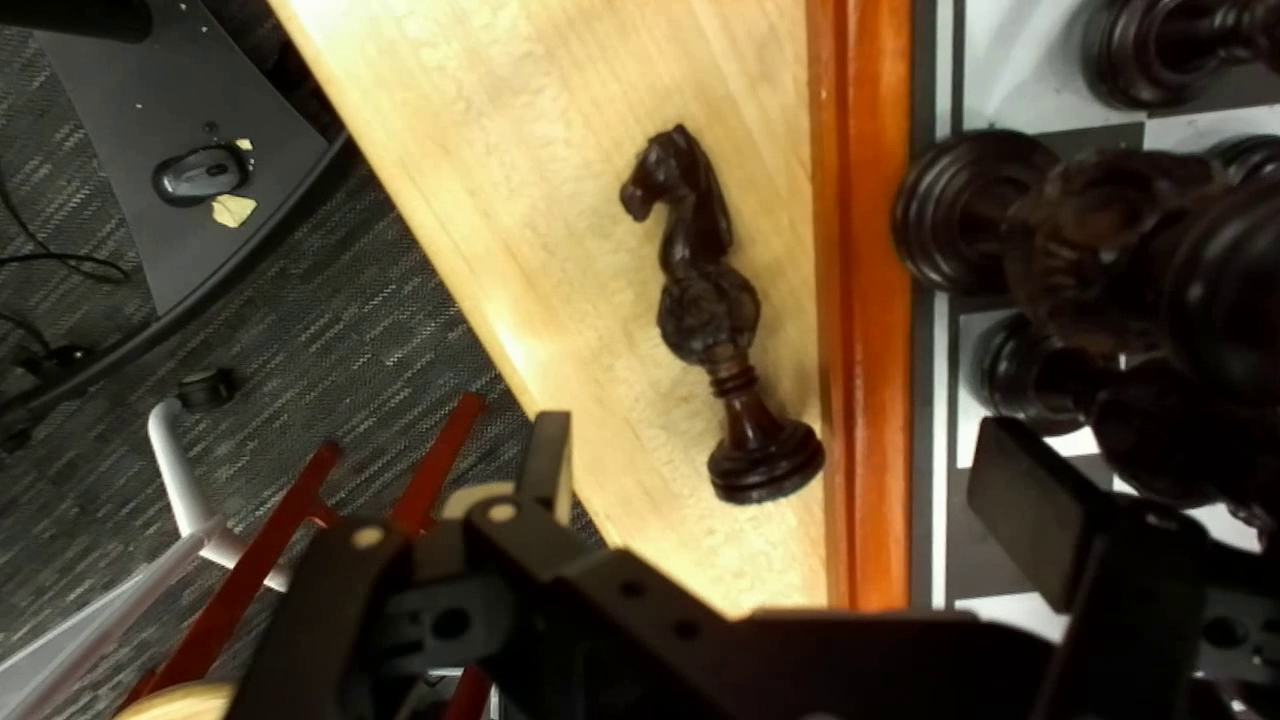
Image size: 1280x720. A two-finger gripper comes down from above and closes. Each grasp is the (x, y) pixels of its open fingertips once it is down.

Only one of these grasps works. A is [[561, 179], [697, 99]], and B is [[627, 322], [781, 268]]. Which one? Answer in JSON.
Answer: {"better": "B", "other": "slips"}

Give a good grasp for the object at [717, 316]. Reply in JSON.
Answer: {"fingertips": [[623, 343], [795, 274]]}

